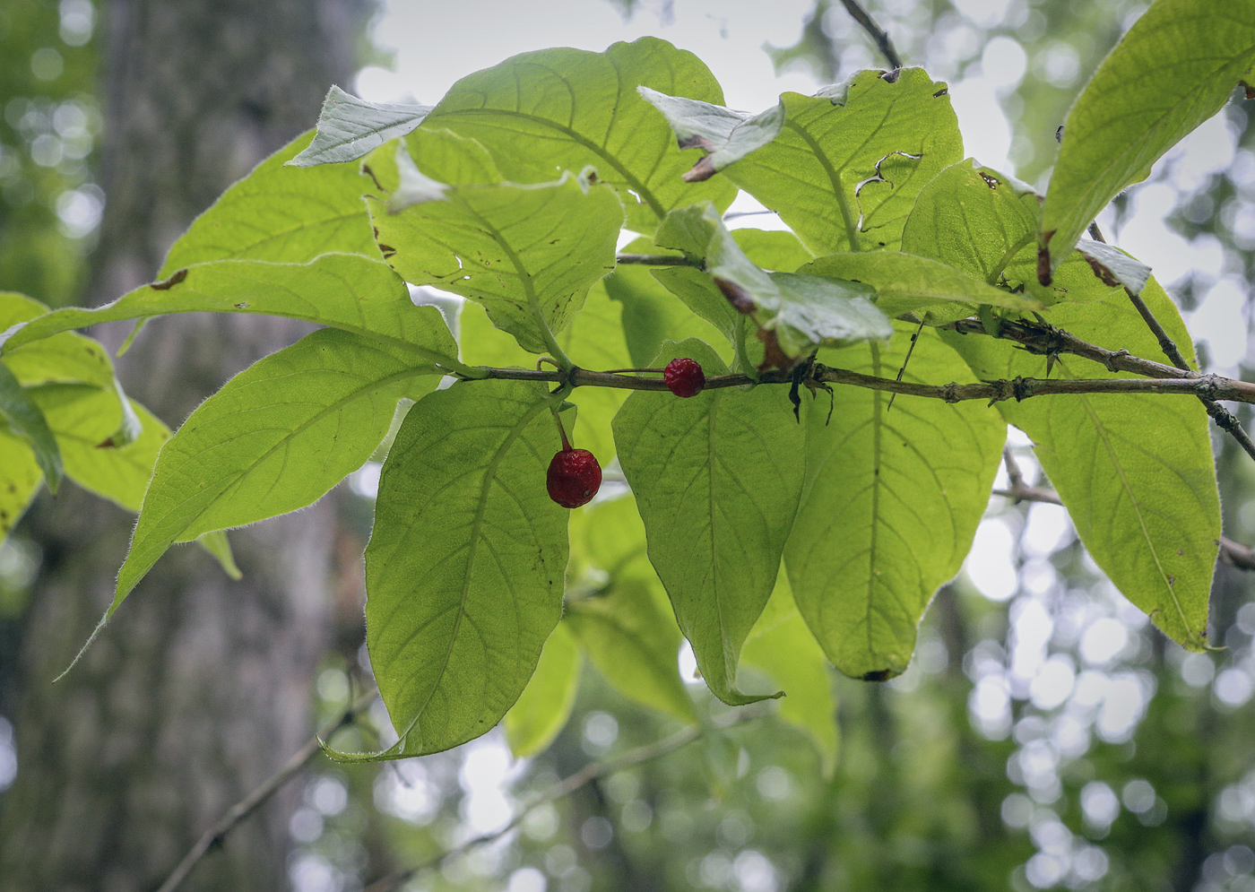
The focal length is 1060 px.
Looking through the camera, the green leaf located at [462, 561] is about 18.0 cm away.
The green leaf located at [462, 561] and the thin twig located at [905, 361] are 8.3 cm apart.
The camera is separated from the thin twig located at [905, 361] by 18.2 cm.
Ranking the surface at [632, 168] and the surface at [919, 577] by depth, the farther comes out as the surface at [919, 577].
